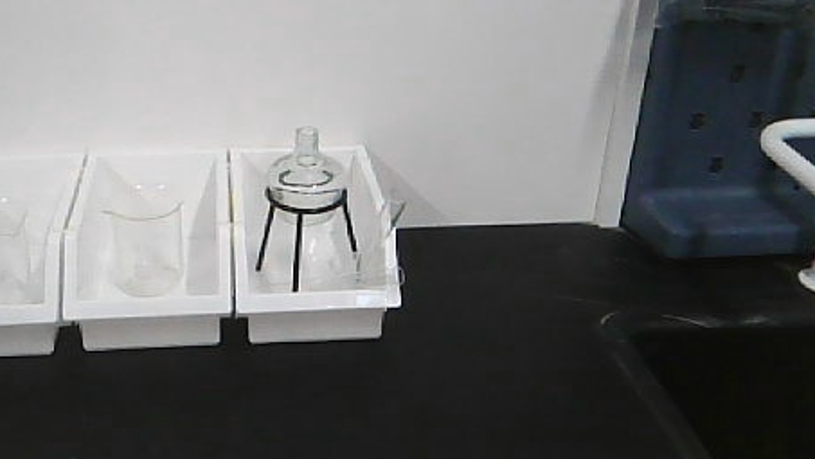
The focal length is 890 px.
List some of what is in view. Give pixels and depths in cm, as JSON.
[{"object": "white lab faucet green knobs", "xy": [814, 182], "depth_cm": 77.2}, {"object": "blue-grey pegboard drying rack", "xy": [702, 184], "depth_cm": 104.8}, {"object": "small glass beaker right bin", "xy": [376, 242], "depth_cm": 83.9}]
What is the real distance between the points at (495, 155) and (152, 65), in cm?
40.7
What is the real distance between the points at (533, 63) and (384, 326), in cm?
35.2
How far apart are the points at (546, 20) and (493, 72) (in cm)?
7.9
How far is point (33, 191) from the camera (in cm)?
98.8
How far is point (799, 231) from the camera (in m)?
0.972
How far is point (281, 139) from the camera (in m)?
1.004
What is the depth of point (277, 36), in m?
0.954
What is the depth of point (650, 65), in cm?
98.4
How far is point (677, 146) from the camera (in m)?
1.025
